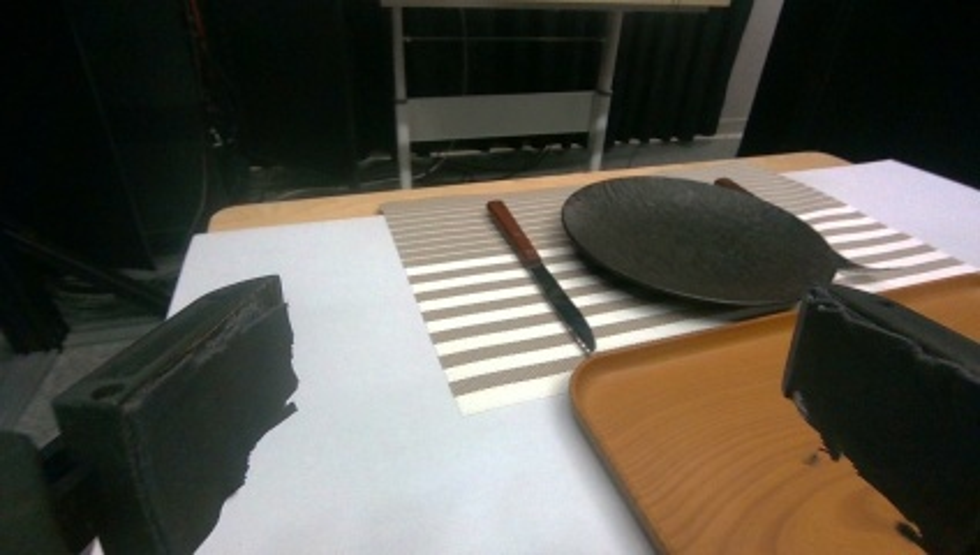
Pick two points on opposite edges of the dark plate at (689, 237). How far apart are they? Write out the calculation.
Physical span ≈ 20.4 cm
Edges: (562, 209), (832, 272)
Span in the image = √((832 − 562)² + (272 − 209)²) = 277 px
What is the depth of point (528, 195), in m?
0.507
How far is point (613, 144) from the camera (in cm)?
251.8
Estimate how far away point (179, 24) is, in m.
1.136
